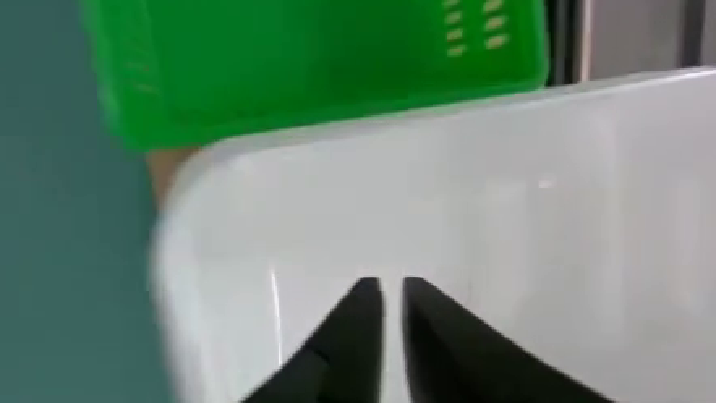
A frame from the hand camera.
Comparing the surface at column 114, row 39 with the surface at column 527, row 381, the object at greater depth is the surface at column 114, row 39.
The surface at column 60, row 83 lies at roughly 24 cm from the camera.
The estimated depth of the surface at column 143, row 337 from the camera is 27 cm.
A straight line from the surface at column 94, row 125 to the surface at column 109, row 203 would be 4 cm long.
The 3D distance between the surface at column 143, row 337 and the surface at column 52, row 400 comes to 5 cm.
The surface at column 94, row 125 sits 25 cm from the camera.
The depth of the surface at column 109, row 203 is 25 cm.
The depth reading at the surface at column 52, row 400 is 26 cm.
